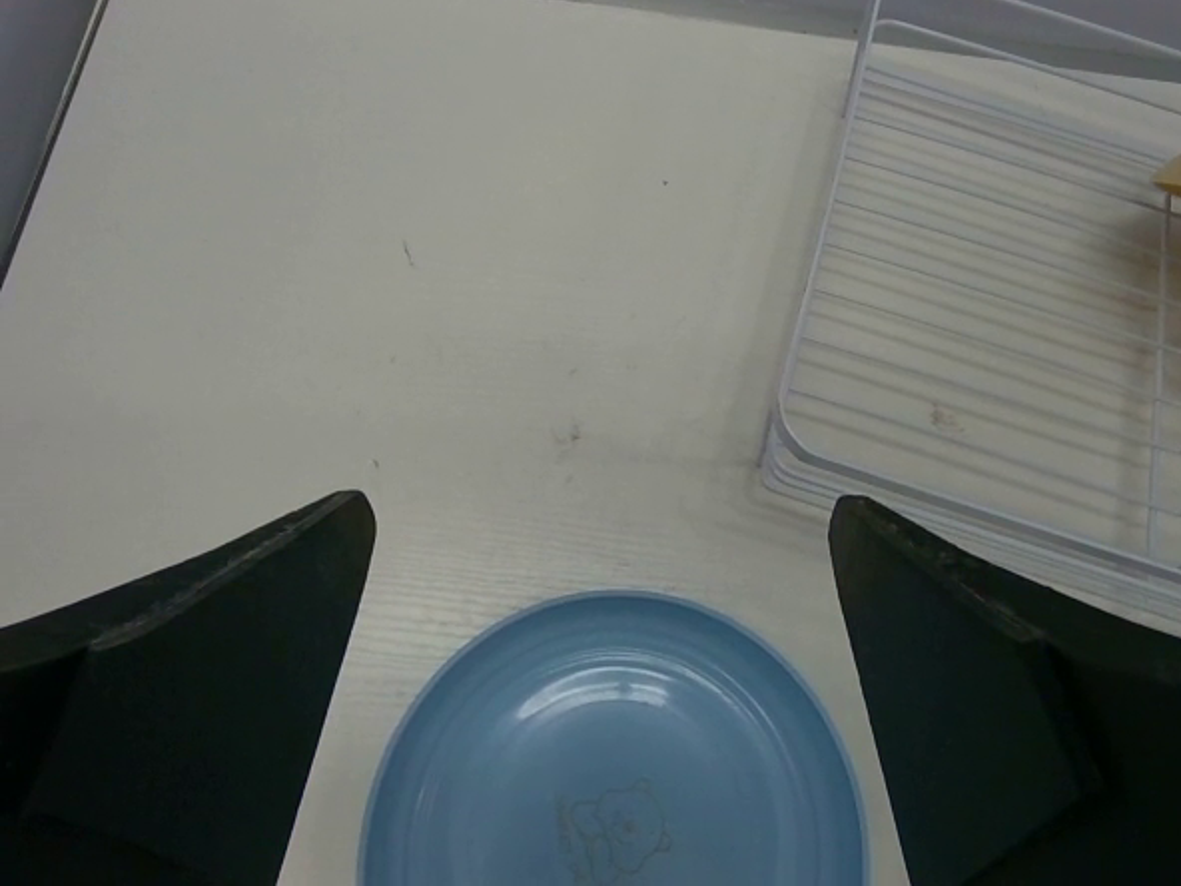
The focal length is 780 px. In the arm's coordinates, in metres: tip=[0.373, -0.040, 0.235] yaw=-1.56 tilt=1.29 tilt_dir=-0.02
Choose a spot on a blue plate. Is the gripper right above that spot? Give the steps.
Blue plate: pixel (613, 737)
Where the gripper would land: (560, 645)
Error right in the image ~ 0.024 m
Error up in the image ~ -0.037 m
Image right, in the arm's axes = (cos(yaw), sin(yaw)) = (cos(-1.56), sin(-1.56)) = (0.011, -1.000)
Image up, in the arm's axes = (-sin(yaw), cos(yaw)) = (1.000, 0.011)
Move = error right * image right + error up * image up = 0.024 * (0.011, -1.000) + (-0.037) * (1.000, 0.011) = (-0.037, -0.024) m
Goal = tip + move = (0.373, -0.040) + (-0.037, -0.024) = (0.336, -0.064) m
Distance to move = sqrt((-0.037)**2 + (-0.024)**2) = 0.044 m
Lined up (within 0.02 m)? 0.044 >= 0.02, so no
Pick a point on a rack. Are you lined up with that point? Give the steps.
Rack: pixel (1030, 362)
Where the gripper would land: (560, 645)
Error right in the image ~ 0.250 m
Error up in the image ~ 0.155 m
Image right, in the arm's axes = (cos(yaw), sin(yaw)) = (cos(-1.56), sin(-1.56)) = (0.011, -1.000)
Image up, in the arm's axes = (-sin(yaw), cos(yaw)) = (1.000, 0.011)
Move = error right * image right + error up * image up = 0.250 * (0.011, -1.000) + 0.155 * (1.000, 0.011) = (0.158, -0.248) m
Goal = tip + move = (0.373, -0.040) + (0.158, -0.248) = (0.531, -0.288) m
Distance to move = sqrt(0.158**2 + (-0.248)**2) = 0.294 m
Lined up (within 0.02 m)? 0.294 >= 0.02, so no
